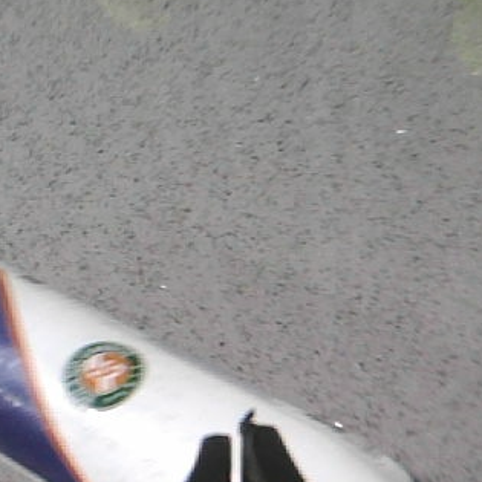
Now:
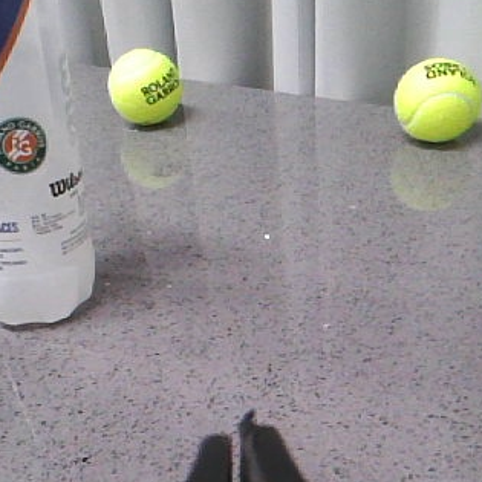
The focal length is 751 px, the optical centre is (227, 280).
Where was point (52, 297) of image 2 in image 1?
hidden
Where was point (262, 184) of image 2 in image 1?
[281, 80]
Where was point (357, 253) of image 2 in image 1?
[404, 227]
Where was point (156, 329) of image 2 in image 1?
hidden
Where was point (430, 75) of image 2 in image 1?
out of view
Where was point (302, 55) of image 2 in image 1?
out of view
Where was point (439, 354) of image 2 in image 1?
out of view
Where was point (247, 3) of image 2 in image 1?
out of view
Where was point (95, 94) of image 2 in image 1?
out of view
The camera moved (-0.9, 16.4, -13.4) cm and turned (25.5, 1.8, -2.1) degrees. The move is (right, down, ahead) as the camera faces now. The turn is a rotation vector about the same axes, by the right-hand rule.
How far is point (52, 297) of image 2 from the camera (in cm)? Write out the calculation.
Match in image 1: hidden, so can't triangulate
Depth ≈ 44.0 cm
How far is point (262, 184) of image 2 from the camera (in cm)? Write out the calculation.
Match in image 1: (281, 80)
Lens distortion: small
Corrected for the turn = (281, 80) rotated by (-25.5, -1.8, 2.1) degrees = (257, 422)
Parallax in y = 422 - 184 = 238 px
Pixels from centre = 422 - 280 = 142 px
Depth = (focal length × move down - pixels from centre × move ahead) / parallax = (751 × 16.4 - 142 × (-13.4)) / 238 = (12316.4 - (-1902.8)) / 238 = 14219.2 / 238 = 59.7 cm
